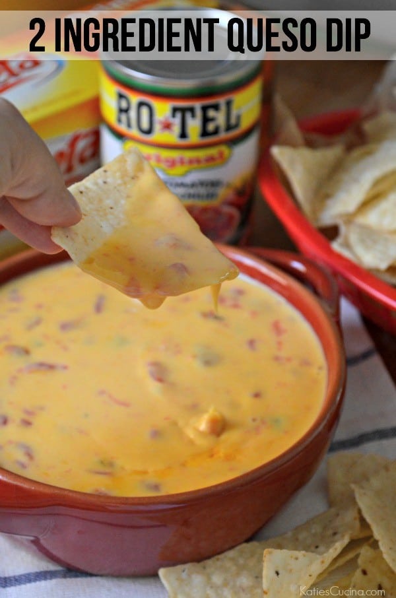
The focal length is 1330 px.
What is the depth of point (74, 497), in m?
0.435
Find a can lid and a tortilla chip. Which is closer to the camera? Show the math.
Can lid: at (188, 67), depth ≈ 55.1 cm
Tortilla chip: at (249, 558), depth ≈ 45.7 cm
Comparison: 45.7 < 55.1
Answer: tortilla chip
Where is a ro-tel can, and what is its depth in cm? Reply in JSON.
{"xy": [189, 130], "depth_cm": 55.2}
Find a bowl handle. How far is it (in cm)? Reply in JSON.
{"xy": [305, 276], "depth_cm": 53.8}
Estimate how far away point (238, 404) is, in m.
0.489
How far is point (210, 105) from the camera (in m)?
0.546
